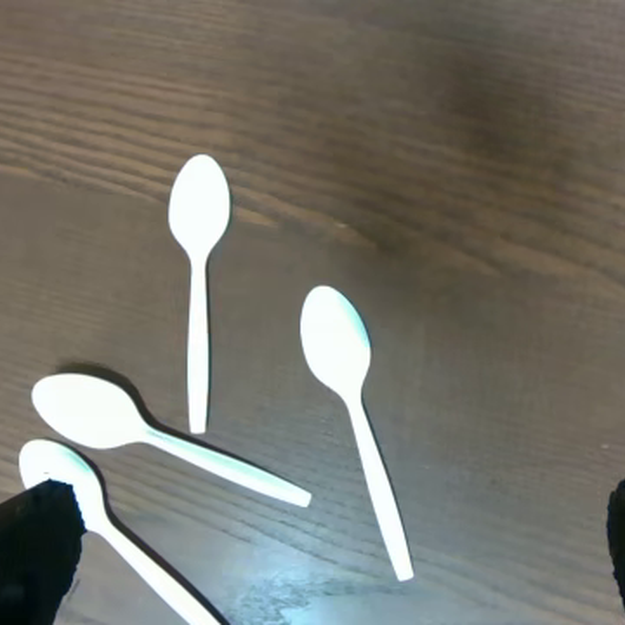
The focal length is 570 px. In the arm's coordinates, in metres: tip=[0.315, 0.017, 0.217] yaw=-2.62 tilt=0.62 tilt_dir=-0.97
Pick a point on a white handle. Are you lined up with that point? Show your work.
White handle: at (377, 480)
Spot straight below the gripper: (356, 439)
Error right in the image ≈ 0.012 m
Error up in the image ≈ -0.022 m
Image right, in the arm's axes = (cos(yaw), sin(yaw)) = (cos(-2.62), sin(-2.62)) = (-0.867, -0.498)
Image up, in the arm's axes = (-sin(yaw), cos(yaw)) = (0.498, -0.867)
Move = error right × image right + error up × image up = 0.012 × (-0.867, -0.498) + (-0.022) × (0.498, -0.867) = (-0.021, 0.013) m
New position = tip + move = (0.315, 0.017) + (-0.021, 0.013) = (0.294, 0.030) m
Distance to move = √((-0.021)² + 0.013²) = 0.025 m
Lined up (within 0.02 m)? 0.025 ≥ 0.02, so no
